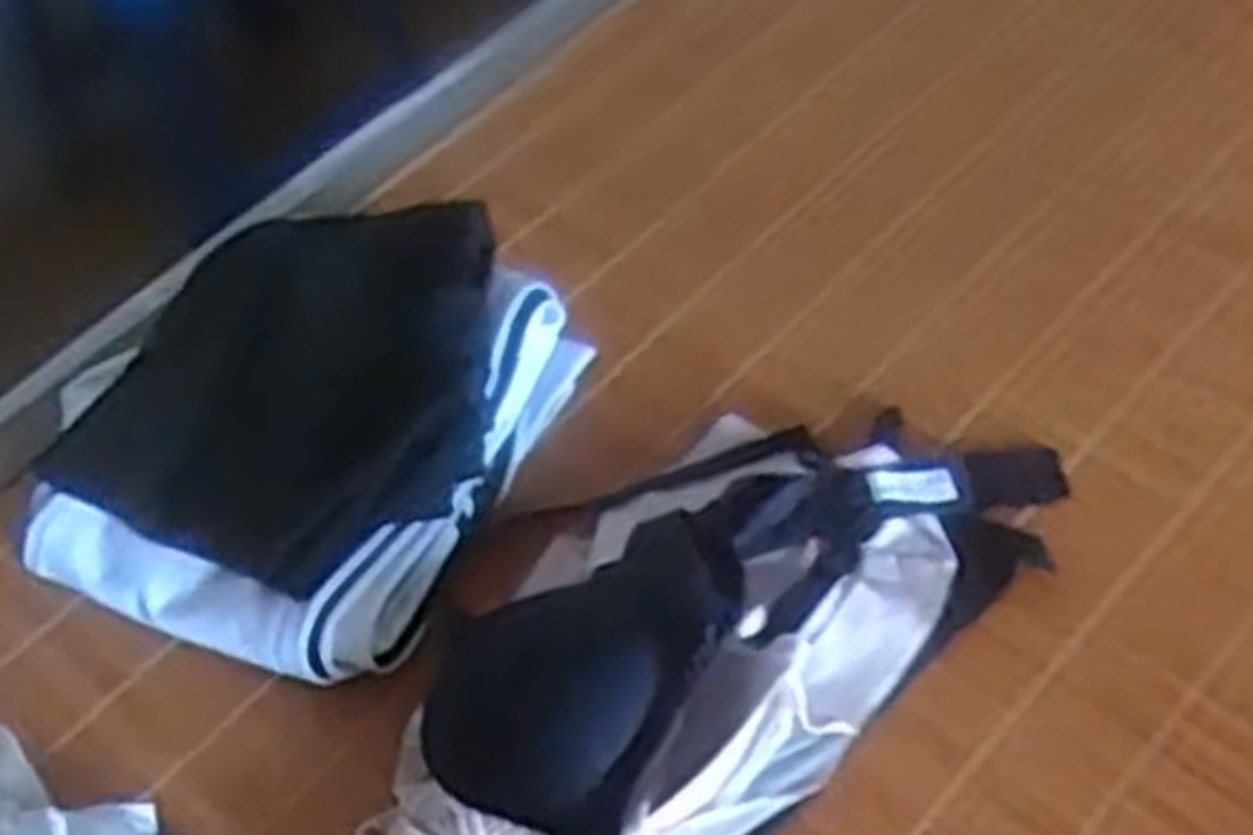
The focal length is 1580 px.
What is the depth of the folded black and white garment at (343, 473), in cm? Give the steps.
Edge pixels: (479, 201), (200, 649)
Real size ≈ 28.4 cm
Apparent size = √((479 − 200)² + (649 − 201)²) = 528 px
Distance = focal length × real size / apparent size = 1580 × 28.4 / 528 = 85.0 cm
